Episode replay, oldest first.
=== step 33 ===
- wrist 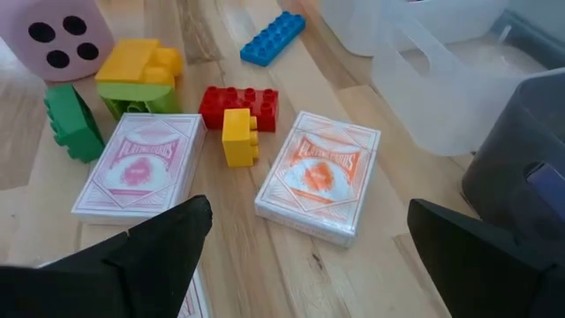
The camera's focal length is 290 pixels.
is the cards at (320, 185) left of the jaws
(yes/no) no
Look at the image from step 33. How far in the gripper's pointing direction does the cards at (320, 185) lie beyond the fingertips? 3 inches
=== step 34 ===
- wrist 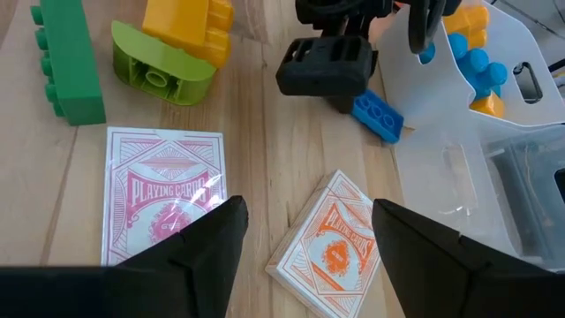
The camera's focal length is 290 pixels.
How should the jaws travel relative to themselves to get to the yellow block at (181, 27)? left by 3 inches, up by 3 inches, forward by 4 inches
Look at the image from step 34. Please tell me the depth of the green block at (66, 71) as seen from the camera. 6 inches
